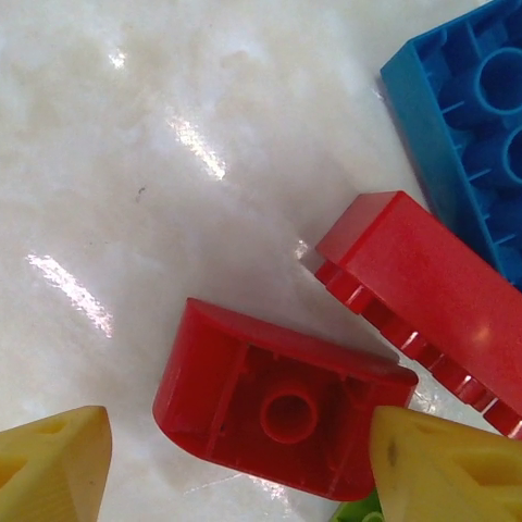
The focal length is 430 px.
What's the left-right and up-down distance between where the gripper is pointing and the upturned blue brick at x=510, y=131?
5.7 cm right, then 5.9 cm up
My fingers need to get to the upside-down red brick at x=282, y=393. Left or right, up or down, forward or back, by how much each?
1.0 cm right, then 0.3 cm up, then 0.7 cm forward
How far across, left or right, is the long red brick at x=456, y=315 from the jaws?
4.3 cm right
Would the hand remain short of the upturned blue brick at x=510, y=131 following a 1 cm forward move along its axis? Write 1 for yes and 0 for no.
1
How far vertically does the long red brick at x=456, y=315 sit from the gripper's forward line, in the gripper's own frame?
2.7 cm up
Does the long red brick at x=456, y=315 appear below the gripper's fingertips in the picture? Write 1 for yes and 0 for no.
0
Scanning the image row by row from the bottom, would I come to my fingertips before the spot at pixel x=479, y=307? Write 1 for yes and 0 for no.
1
